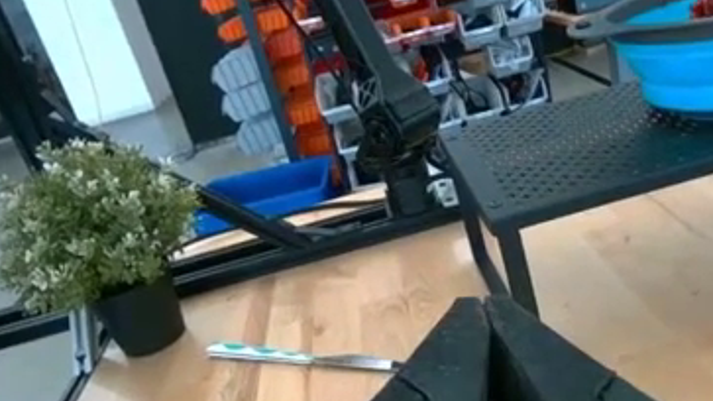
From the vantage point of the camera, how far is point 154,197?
1.992 feet

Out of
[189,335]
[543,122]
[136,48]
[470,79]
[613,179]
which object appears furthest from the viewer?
[136,48]

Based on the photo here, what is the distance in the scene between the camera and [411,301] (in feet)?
1.981

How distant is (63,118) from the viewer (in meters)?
0.679

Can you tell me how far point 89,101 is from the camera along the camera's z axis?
497.4 centimetres

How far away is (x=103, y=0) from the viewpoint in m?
4.757

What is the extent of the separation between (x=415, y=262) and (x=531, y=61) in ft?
5.783

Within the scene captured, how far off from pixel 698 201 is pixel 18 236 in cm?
63.7

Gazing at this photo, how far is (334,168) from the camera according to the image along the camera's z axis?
8.446 feet

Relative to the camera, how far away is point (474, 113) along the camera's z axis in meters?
2.395

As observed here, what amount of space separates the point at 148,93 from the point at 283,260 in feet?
14.777

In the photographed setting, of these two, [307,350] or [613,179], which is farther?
[307,350]

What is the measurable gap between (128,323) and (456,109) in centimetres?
184.5

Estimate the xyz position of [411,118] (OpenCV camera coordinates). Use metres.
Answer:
(0.061, -0.088, 0.689)

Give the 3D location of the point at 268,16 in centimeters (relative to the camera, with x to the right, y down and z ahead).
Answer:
(-34.6, -73.6, 260.3)

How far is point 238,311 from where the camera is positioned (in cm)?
68.4

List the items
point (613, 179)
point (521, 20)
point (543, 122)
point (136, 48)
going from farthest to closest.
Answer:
point (136, 48), point (521, 20), point (543, 122), point (613, 179)

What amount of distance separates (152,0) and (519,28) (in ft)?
9.137

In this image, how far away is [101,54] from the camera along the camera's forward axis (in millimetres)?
4881

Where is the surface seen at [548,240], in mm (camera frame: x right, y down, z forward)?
(198, 41, 633)

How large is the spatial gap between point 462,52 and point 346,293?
180.3cm

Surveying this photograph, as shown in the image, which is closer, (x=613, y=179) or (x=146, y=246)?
(x=613, y=179)

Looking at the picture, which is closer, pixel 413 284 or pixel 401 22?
pixel 413 284
